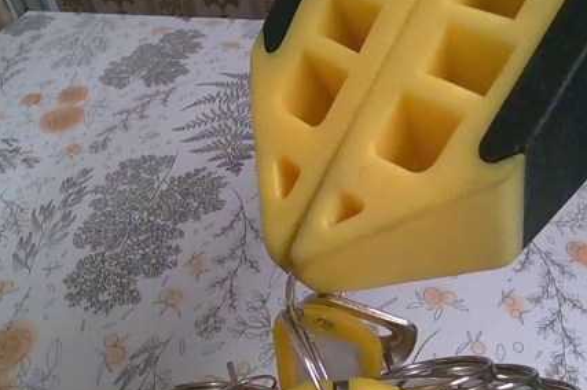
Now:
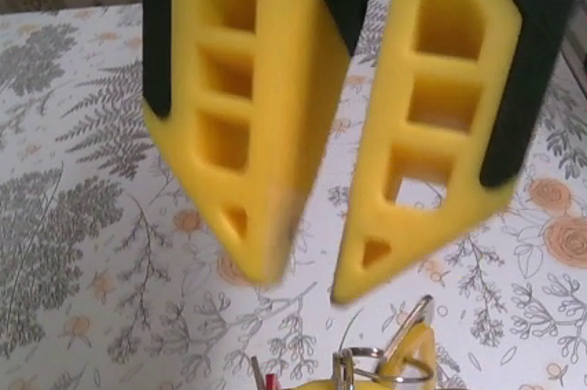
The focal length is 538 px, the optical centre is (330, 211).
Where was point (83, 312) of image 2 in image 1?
[177, 286]
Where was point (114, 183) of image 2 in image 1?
[220, 176]
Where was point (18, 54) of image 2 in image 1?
[151, 50]
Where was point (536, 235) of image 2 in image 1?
out of view
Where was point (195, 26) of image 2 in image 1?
moved
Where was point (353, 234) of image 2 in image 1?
moved
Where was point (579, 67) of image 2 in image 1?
out of view
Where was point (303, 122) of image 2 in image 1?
moved
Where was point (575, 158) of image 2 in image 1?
out of view
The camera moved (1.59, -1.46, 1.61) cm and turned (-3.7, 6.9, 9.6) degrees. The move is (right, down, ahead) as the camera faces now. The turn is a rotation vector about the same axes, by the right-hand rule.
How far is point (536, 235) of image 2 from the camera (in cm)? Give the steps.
Same point in image 1: out of view, so can't triangulate
Estimated depth: about 33.2 cm
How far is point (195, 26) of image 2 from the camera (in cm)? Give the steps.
Same point in image 1: it moved, so can't triangulate
Estimated depth: about 8.9 cm
